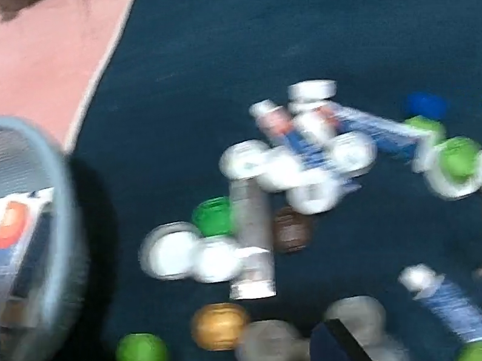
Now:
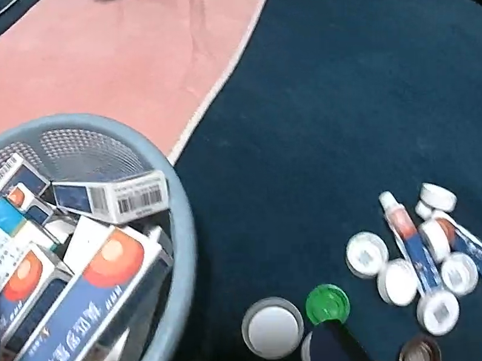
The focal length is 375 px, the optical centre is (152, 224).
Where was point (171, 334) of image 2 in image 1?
[60, 267]
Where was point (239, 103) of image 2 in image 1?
[122, 70]
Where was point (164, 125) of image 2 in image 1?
[63, 108]
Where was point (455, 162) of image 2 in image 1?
[331, 54]
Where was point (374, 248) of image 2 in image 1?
[252, 154]
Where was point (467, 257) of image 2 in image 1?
[361, 135]
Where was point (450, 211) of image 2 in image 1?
[330, 97]
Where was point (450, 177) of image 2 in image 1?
[326, 69]
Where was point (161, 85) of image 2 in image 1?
[58, 77]
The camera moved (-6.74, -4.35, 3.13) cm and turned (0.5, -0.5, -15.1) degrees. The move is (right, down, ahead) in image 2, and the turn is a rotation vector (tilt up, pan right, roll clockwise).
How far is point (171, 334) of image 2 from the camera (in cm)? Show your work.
Match in image 1: (60, 267)
Lens distortion: small
Corrected for the turn = (60, 267) rotated by (-0.5, 0.5, 15.1) degrees = (55, 245)
Parallax in x = 55 - 171 = -116 px
Pixels from centre = 55 - 152 = -97 px
Depth = (focal length · move right - pixels from centre · move ahead) / parallax = (375 · (-6.74) - (-97) · 3.13) / (-116) = (-2527.5 - (-303.61)) / (-116) = -2223.89 / (-116) = 19.2 cm
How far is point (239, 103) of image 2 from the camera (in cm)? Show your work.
Match in image 1: (122, 70)
Lens distortion: too large to triangulate
Depth ≈ 33.5 cm
